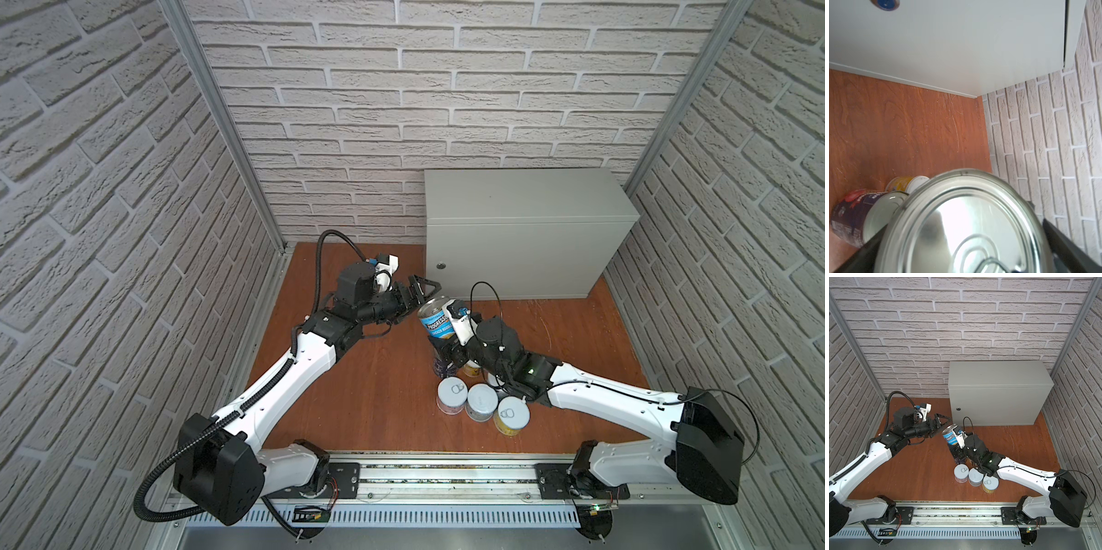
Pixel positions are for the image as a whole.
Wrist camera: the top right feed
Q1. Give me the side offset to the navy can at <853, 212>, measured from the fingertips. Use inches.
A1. Left: 5.8in.

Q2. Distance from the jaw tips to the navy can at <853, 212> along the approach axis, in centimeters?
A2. 7.9cm.

